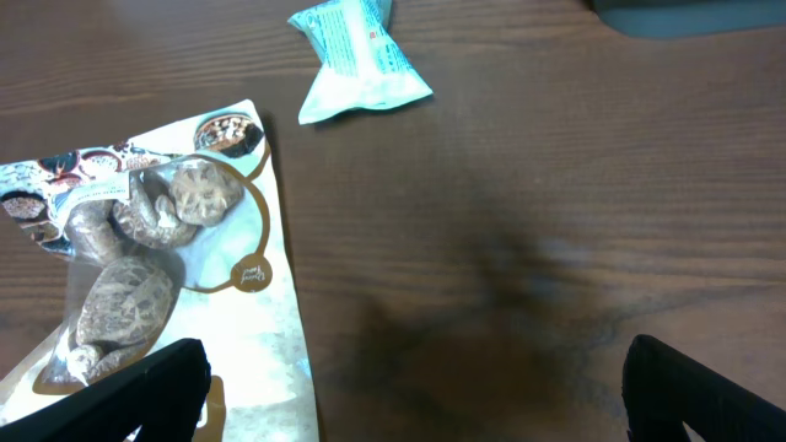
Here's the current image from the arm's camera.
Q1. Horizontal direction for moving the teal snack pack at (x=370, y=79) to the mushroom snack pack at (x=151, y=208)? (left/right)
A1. left

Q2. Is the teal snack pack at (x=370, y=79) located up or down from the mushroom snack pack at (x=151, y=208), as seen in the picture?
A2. up

